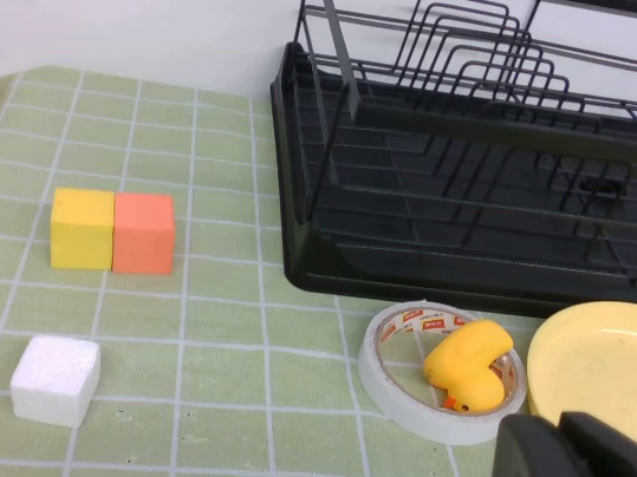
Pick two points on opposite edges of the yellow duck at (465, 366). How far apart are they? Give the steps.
Physical span ≈ 5.2 cm
Edge pixels: (459, 411), (473, 321)
Span in the image = √((473 − 459)² + (411 − 321)²) = 91 px
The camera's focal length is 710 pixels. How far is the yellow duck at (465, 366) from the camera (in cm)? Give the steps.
Depth = focal length × physical span / span in the image = 710 × 5.2 / 91 = 40.6 cm
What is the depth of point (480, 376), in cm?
40.6
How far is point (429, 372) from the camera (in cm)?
42.0
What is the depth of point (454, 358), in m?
0.406
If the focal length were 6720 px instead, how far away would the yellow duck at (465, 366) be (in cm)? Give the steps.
Depth = focal length × physical span / span in the image = 6720 × 5.2 / 91 = 384.0 cm
